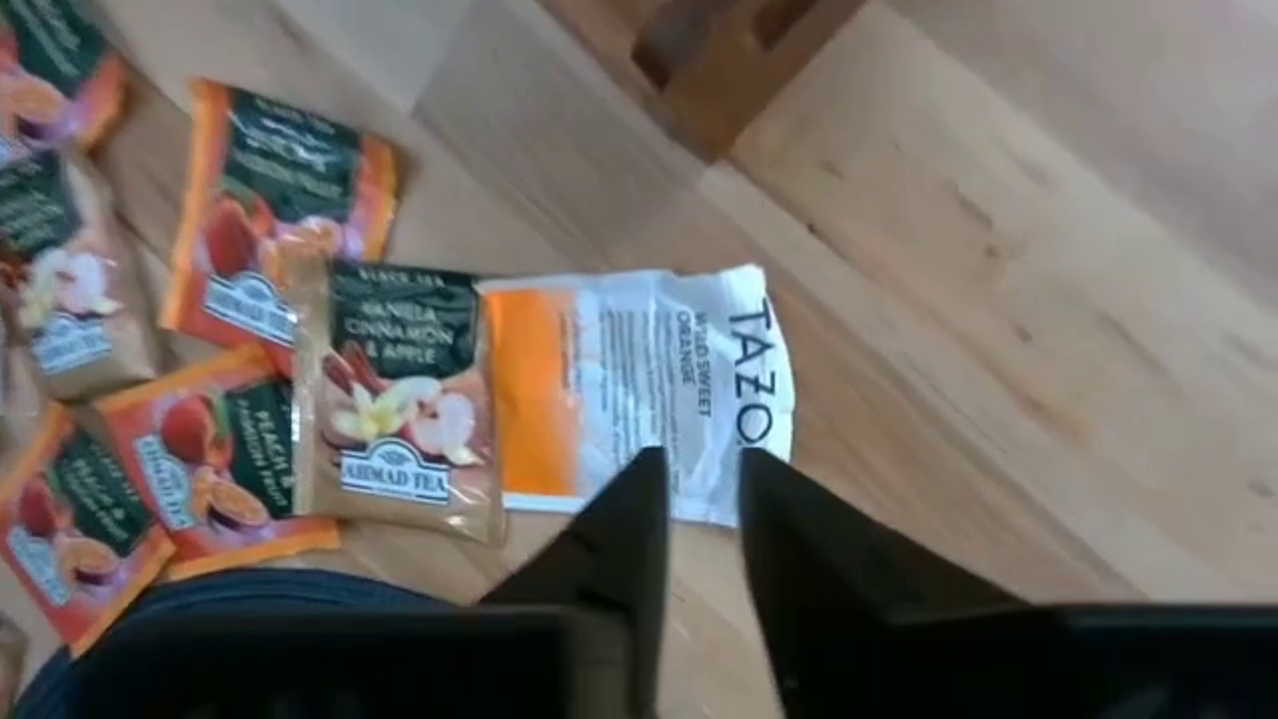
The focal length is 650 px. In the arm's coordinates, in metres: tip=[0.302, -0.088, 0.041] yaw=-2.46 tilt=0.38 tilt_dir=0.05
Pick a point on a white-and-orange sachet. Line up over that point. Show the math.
White-and-orange sachet: pixel (634, 396)
Spot straight below the gripper: (749, 419)
Offset right in the picture ≈ -0.028 m
Offset up in the picture ≈ 0.003 m
Picture right, in the arm's axes = (cos(yaw), sin(yaw)) = (cos(-2.46), sin(-2.46)) = (-0.777, -0.630)
Picture up, in the arm's axes = (-sin(yaw), cos(yaw)) = (0.630, -0.777)
Move = offset right × picture right + offset up × picture up = -0.028 × (-0.777, -0.630) + 0.003 × (0.630, -0.777) = (0.024, 0.015) m
Target = tip + move = (0.302, -0.088) + (0.024, 0.015) = (0.326, -0.073) m
Length of the move = √(0.024² + 0.015²) = 0.028 m
Lined up to begin with (within 0.02 m)? 0.028 ≥ 0.02, so no
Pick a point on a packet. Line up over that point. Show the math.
Packet: pixel (394, 400)
Spot straight below the gripper: (749, 419)
Offset right in the picture ≈ -0.095 m
Offset up in the picture ≈ -0.001 m
Picture right, in the arm's axes = (cos(yaw), sin(yaw)) = (cos(-2.46), sin(-2.46)) = (-0.777, -0.630)
Picture up, in the arm's axes = (-sin(yaw), cos(yaw)) = (0.630, -0.777)
Move = offset right × picture right + offset up × picture up = -0.095 × (-0.777, -0.630) + (-0.001) × (0.630, -0.777) = (0.073, 0.061) m
Target = tip + move = (0.302, -0.088) + (0.073, 0.061) = (0.375, -0.027) m
Length of the move = √(0.073² + 0.061²) = 0.095 m
Lined up to begin with (within 0.02 m)? 0.095 ≥ 0.02, so no
